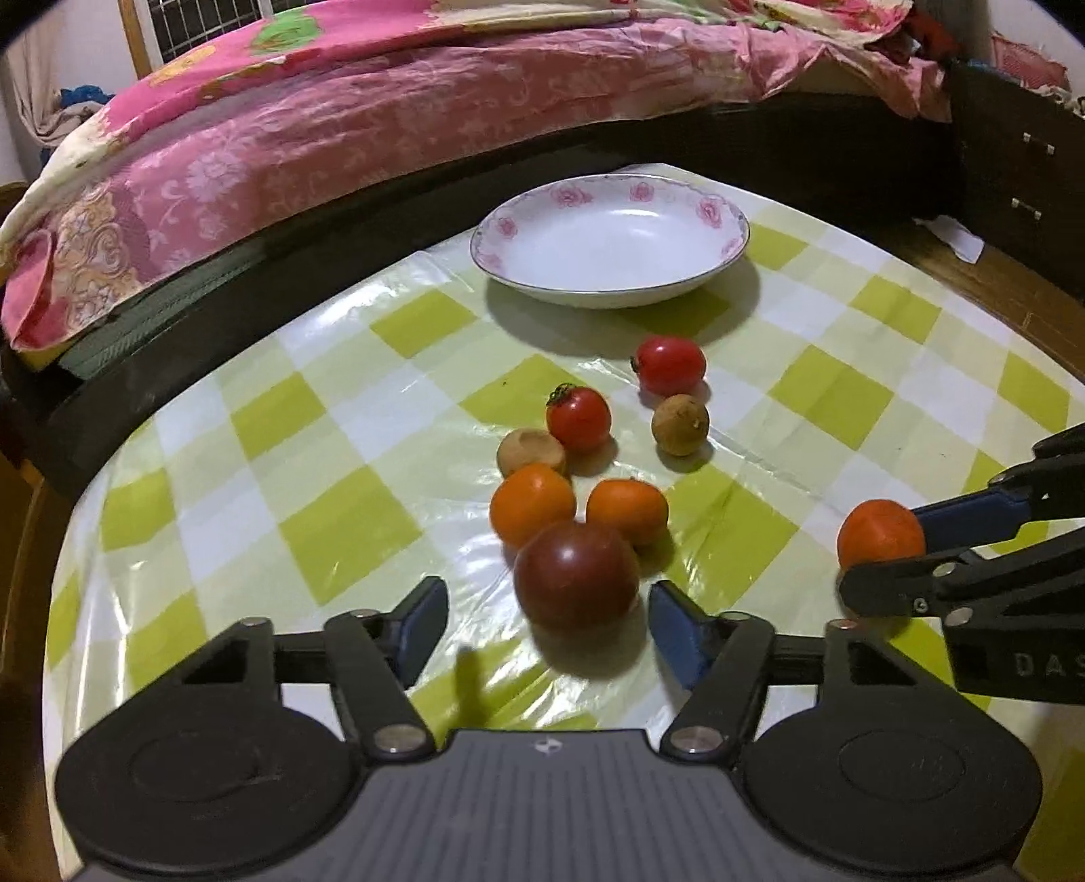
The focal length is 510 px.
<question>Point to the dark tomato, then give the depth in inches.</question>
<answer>(577,574), 6 in</answer>
